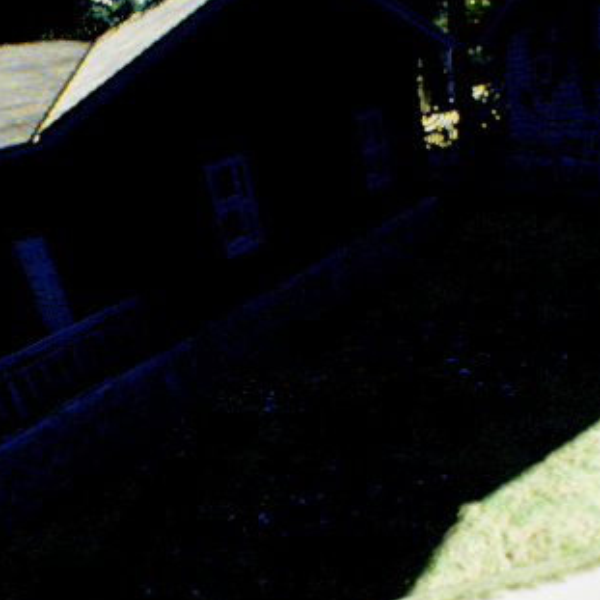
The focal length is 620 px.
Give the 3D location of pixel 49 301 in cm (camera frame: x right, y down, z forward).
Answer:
(-465, 7, 1096)

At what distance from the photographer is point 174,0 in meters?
12.5

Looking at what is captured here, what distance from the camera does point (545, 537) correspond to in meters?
5.58

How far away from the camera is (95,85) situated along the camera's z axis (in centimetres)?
830

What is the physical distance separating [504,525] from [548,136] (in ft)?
66.4

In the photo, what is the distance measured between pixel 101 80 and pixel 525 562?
300 inches

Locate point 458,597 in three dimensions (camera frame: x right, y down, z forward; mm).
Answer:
(1261, 2430, 4917)

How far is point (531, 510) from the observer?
5.97m

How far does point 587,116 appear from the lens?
70.1 feet

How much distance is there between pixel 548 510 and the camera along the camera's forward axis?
19.4 feet

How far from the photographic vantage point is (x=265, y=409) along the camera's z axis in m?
9.24

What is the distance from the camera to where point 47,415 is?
26.1 ft

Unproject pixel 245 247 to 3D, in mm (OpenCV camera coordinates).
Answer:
(-1047, -868, 11275)

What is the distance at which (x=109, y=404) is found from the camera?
885 centimetres
